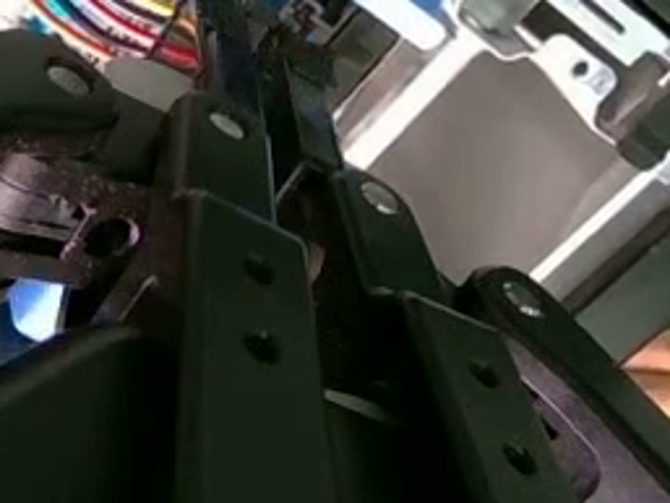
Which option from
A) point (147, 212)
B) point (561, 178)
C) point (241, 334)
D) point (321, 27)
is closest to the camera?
point (241, 334)

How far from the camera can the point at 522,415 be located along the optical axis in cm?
9.5

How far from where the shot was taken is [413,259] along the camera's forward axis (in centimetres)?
12.3

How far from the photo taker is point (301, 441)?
0.078 metres

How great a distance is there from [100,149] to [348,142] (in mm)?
93

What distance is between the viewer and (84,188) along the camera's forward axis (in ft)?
0.350

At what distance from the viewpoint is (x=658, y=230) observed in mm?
200

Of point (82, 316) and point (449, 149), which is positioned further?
point (449, 149)

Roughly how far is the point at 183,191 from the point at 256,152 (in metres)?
0.020

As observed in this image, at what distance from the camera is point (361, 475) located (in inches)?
3.51

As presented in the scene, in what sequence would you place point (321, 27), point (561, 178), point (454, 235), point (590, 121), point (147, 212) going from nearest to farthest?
point (147, 212) < point (321, 27) < point (590, 121) < point (561, 178) < point (454, 235)

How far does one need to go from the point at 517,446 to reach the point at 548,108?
0.566 ft

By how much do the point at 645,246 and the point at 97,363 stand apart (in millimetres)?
141

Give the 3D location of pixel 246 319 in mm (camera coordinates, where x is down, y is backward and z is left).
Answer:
(5, -86, 7)

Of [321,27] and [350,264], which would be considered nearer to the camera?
[350,264]

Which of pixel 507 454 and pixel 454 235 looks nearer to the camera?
pixel 507 454

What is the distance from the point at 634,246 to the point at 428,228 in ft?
0.261

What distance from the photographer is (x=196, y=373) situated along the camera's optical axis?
0.255 feet

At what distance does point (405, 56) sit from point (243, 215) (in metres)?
0.097

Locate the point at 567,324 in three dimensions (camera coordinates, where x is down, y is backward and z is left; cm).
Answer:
(0.8, -12.5, -2.6)

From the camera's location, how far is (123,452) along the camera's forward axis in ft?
0.251

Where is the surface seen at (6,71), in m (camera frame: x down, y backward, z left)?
(-0.018, -0.101, 0.034)

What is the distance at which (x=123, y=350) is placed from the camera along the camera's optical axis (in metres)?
0.085
